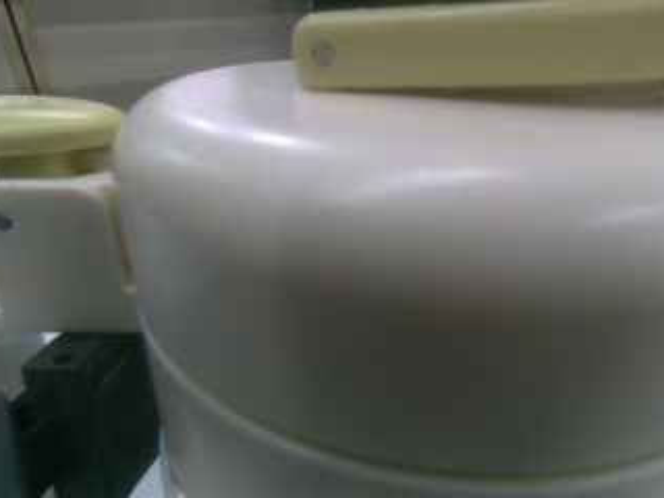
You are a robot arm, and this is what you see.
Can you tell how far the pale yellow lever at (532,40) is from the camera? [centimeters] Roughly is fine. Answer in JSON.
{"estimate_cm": 5}
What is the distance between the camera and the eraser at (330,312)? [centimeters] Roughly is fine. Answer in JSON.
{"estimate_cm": null}
